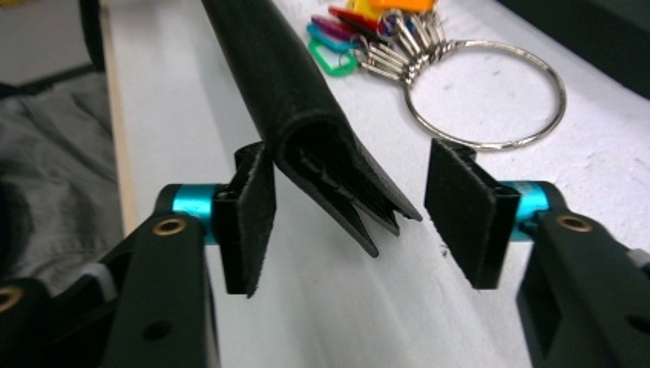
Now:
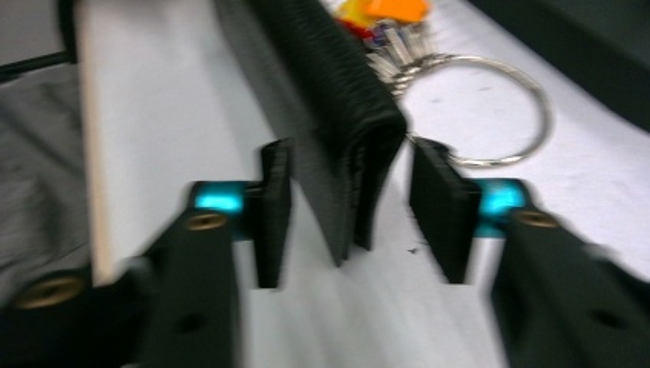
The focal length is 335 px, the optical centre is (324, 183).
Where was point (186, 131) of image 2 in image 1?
[205, 130]
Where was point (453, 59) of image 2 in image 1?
[462, 45]
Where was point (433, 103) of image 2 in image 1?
[444, 90]
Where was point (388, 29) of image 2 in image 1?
[397, 20]
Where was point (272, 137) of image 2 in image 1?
hidden
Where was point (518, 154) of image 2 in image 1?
[532, 135]
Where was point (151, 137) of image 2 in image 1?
[173, 137]
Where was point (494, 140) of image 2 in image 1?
[507, 123]
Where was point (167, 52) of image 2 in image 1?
[184, 56]
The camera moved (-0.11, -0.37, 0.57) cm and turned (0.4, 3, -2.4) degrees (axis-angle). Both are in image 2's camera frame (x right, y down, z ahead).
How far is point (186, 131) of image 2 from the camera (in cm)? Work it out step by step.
In image 1: (205, 130)
Lens distortion: small
Without the rotation = (205, 130) rotated by (-0.4, -3, 2.4) degrees = (187, 126)
Disparity in y = 126 − 131 = -5 px, too small to triangulate
Depth ≈ 19.5 cm
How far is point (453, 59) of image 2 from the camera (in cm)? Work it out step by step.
In image 1: (462, 45)
Lens distortion: small
Without the rotation = (462, 45) rotated by (-0.4, -3, 2.4) degrees = (447, 56)
Disparity in x = 447 − 453 = -6 px, too small to triangulate
Depth ≈ 21.5 cm
